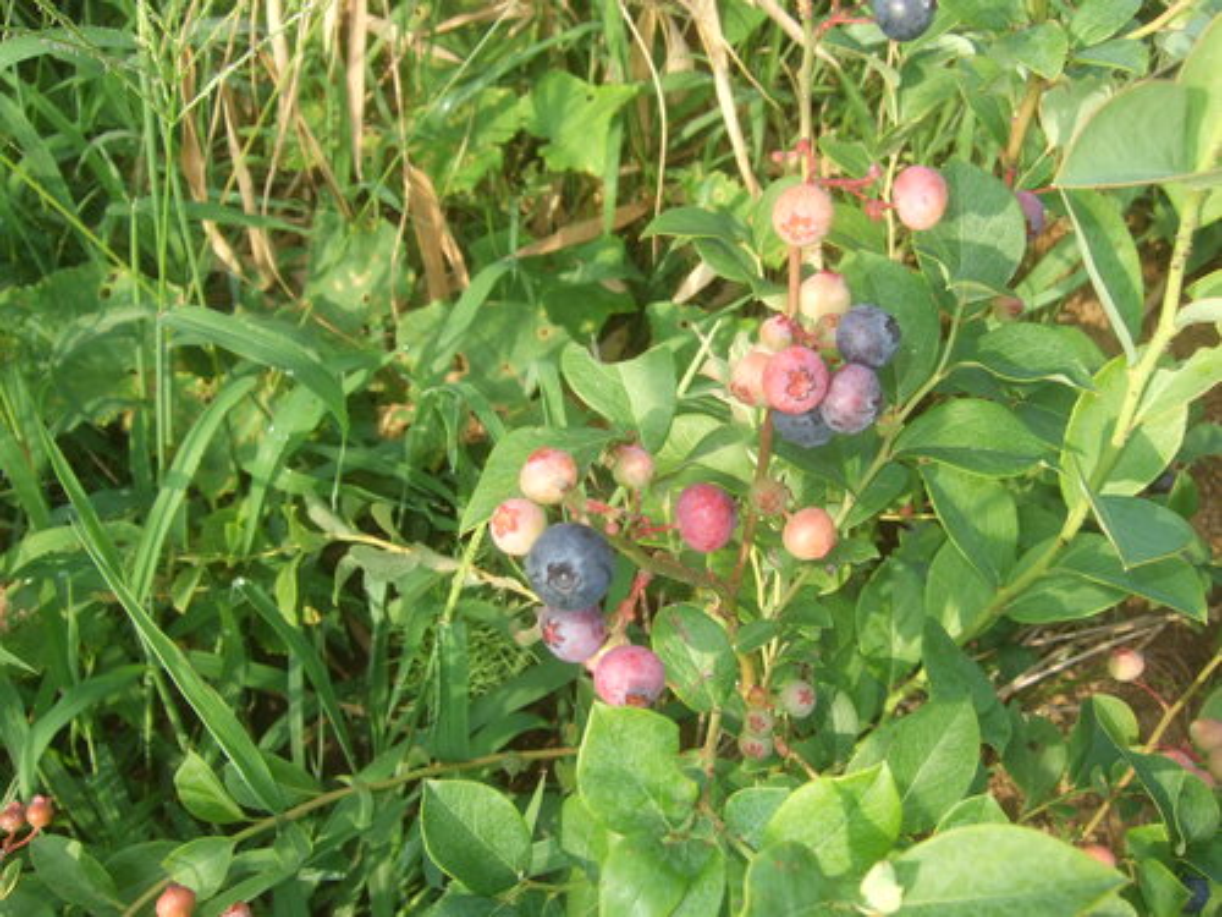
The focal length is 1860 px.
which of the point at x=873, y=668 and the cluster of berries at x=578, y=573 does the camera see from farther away the point at x=873, y=668
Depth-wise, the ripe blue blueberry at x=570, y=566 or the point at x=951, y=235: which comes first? the ripe blue blueberry at x=570, y=566
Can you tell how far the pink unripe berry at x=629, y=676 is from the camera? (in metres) about 0.332 metres
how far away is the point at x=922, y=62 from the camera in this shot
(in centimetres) about 43.6 centimetres
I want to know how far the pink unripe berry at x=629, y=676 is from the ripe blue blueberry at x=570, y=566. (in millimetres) about 32 millimetres
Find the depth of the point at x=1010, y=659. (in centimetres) about 49.5 centimetres
